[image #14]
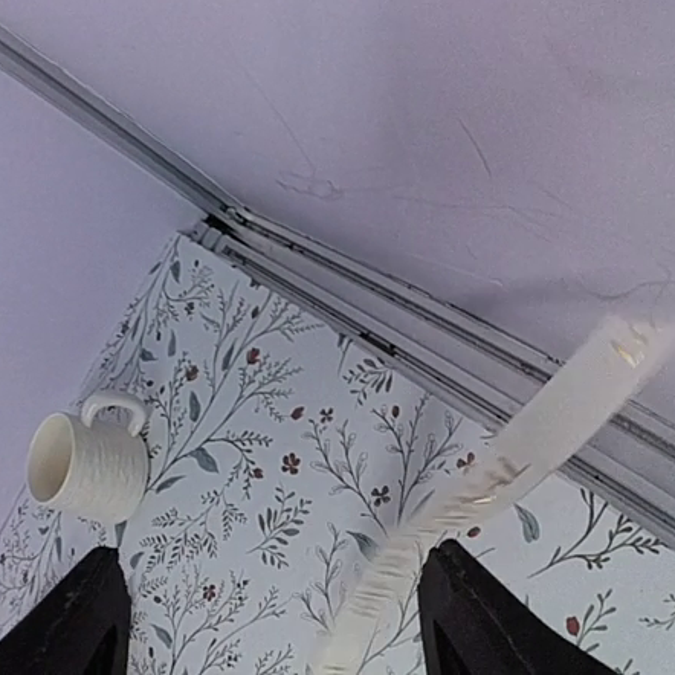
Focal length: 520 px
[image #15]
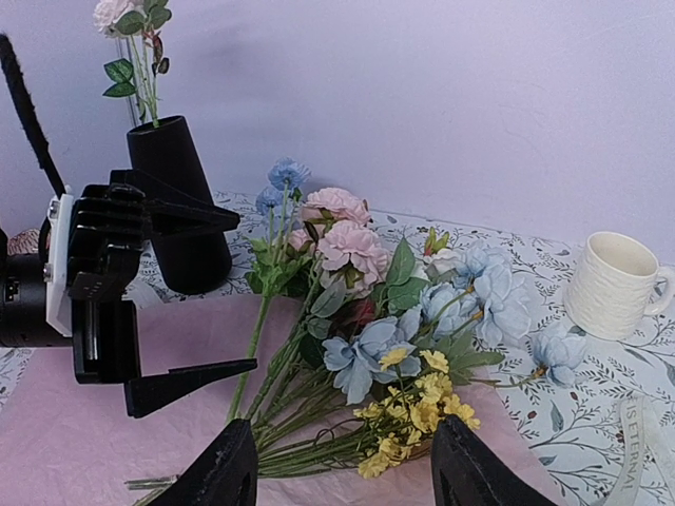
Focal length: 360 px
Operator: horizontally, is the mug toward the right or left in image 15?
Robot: right
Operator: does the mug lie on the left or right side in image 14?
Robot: left
